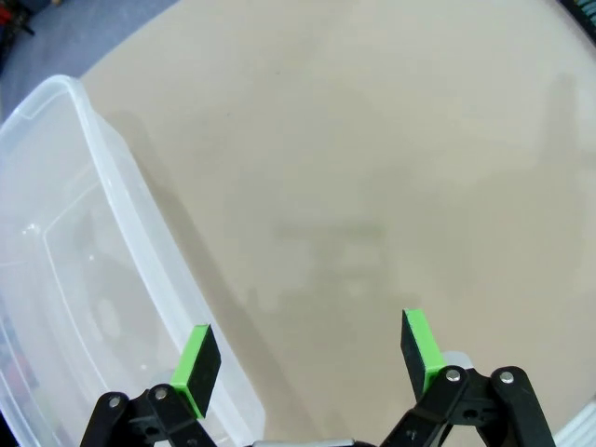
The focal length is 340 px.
Prompt: If I'm looking through this camera, how far away is pixel (45, 184)? Round it. Reply in plain English.
Response: 28 cm or so.

Prompt: Please determine whether pixel (417, 419) is closer to the camera than pixel (133, 265).
Response: Yes

Prompt: Tell me how far into the scene pixel (559, 308) sits, measured from the camera. Round it. Reply in plain English.
Response: 24 cm or so.

Prompt: Camera-to-pixel (210, 294) range? Round it. Reply in plain English.
Response: Its depth is about 27 cm.

Prompt: Kindly provide the distance between pixel (559, 308) and pixel (45, 184). Round it. Reply in plain English.
Response: Around 52 cm, point to point.

Prompt: Find the depth of pixel (541, 234). Round it. Reply in plain English.
Response: Looks like 25 cm.

Prompt: Estimate how far from the lens pixel (561, 248) is. Round it. Reply in plain English.
Response: Roughly 24 cm.

Prompt: what is distance between pixel (210, 294) and pixel (133, 265)
Round it. Reply in plain English.
Response: Straight line: 8 cm.

